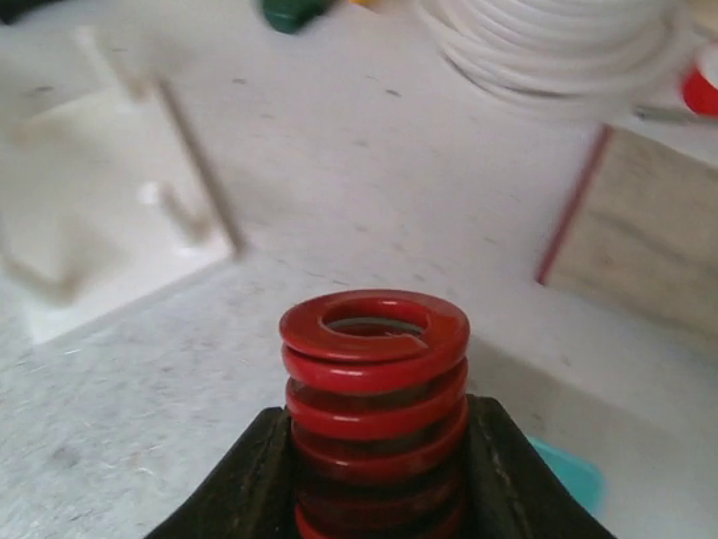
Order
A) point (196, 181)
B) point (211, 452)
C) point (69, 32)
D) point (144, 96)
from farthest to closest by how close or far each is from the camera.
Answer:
point (69, 32) → point (144, 96) → point (196, 181) → point (211, 452)

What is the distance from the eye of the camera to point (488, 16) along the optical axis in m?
0.31

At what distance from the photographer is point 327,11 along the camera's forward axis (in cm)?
38.6

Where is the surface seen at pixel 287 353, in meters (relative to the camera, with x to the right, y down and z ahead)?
(-0.012, 0.014, 0.085)

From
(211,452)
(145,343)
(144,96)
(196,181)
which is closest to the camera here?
(211,452)

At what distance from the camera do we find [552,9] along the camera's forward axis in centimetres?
28.8

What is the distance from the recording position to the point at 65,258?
0.30 meters

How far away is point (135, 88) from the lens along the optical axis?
1.171 feet

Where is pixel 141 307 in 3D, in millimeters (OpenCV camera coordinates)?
(-126, 22, 297)

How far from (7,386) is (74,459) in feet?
0.20

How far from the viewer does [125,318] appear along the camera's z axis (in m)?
0.30

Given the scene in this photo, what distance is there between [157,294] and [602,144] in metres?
0.29

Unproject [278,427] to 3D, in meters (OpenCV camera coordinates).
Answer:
(-0.012, 0.025, 0.081)

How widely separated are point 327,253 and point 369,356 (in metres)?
0.24

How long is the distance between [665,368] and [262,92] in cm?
31.0

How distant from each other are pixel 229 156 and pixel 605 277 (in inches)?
9.65

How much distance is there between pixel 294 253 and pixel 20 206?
0.17m

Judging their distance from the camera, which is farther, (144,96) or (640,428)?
(144,96)

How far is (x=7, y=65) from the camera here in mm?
372

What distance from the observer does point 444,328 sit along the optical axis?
0.287 ft

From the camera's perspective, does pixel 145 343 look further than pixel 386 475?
Yes

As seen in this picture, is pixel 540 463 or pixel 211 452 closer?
pixel 540 463

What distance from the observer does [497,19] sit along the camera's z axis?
1.013 ft
